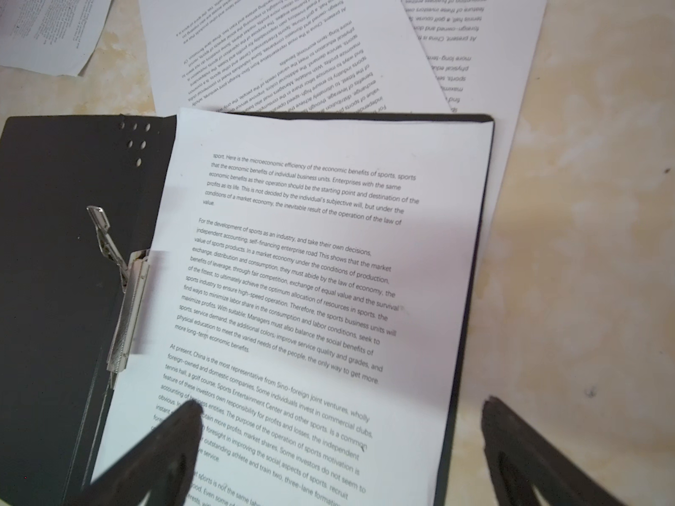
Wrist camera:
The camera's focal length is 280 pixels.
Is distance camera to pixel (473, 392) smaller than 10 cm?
no
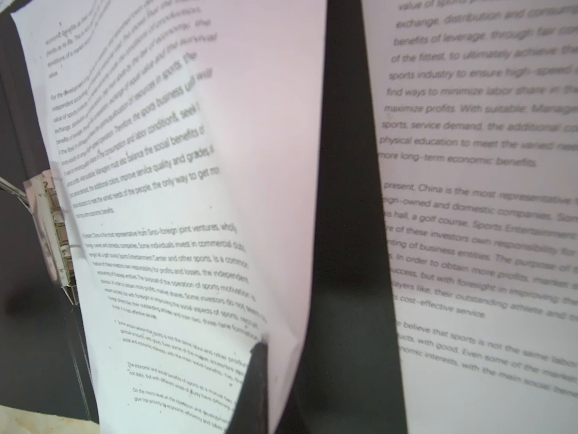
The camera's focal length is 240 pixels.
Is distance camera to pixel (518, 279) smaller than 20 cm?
yes
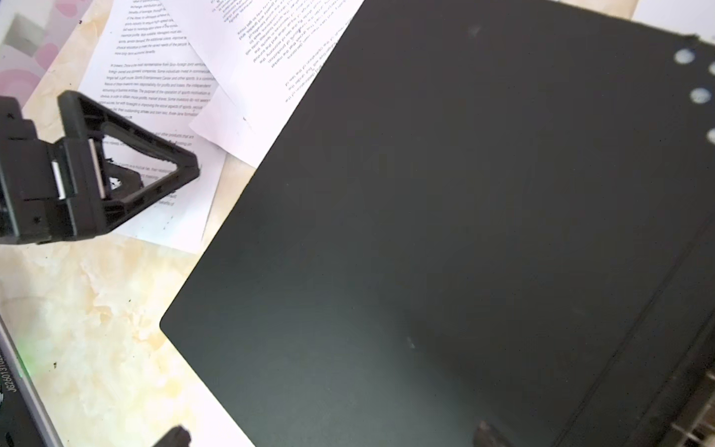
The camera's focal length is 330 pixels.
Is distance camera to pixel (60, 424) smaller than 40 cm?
yes
